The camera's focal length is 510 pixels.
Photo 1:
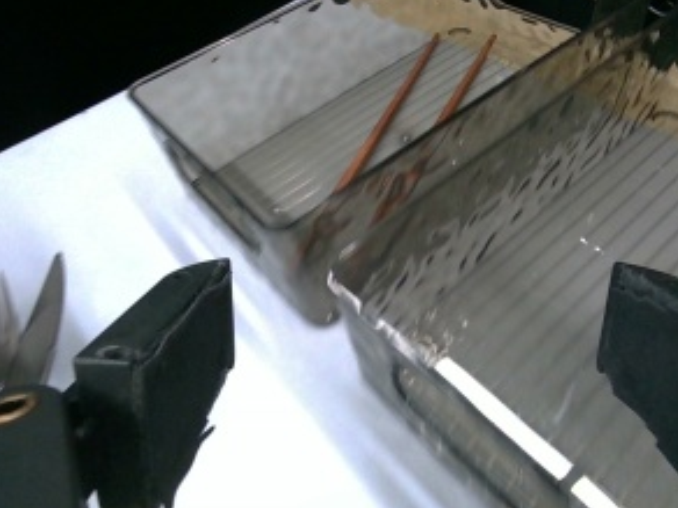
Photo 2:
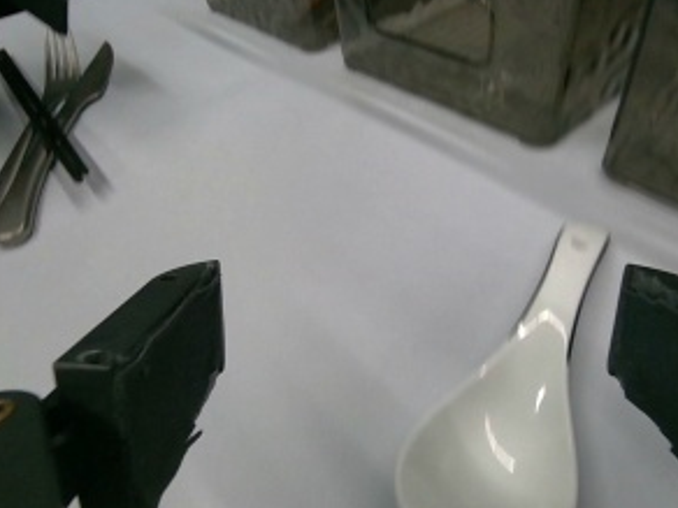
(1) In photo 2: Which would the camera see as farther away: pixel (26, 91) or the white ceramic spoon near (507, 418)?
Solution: Pixel (26, 91)
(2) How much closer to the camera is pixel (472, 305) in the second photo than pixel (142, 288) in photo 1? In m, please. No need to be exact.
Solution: 0.11 metres
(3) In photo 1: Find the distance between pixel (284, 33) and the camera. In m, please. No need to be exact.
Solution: Approximately 0.32 metres
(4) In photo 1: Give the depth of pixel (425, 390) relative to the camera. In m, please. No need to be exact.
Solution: Approximately 0.16 metres
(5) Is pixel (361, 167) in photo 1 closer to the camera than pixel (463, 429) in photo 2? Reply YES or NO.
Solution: NO
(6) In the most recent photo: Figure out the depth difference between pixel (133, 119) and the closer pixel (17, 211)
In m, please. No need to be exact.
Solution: Approximately 0.06 metres
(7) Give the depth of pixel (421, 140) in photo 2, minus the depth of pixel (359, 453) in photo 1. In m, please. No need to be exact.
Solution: 0.04 metres
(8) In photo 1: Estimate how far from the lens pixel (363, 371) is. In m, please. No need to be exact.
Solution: Approximately 0.22 metres
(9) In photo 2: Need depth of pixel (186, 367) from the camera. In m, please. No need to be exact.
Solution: Approximately 0.08 metres
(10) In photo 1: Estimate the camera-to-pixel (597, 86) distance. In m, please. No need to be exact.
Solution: Approximately 0.23 metres
